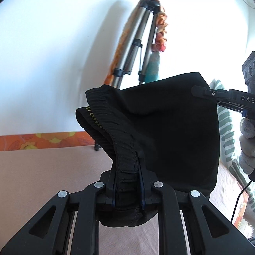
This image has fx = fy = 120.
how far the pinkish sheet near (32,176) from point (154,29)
roughly 502 mm
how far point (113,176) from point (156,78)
roughly 271 mm
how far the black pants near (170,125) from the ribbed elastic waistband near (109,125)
roughly 104 mm
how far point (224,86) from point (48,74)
roughly 947 mm
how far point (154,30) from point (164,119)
roughly 250 mm
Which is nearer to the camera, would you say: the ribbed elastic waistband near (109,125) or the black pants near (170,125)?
the ribbed elastic waistband
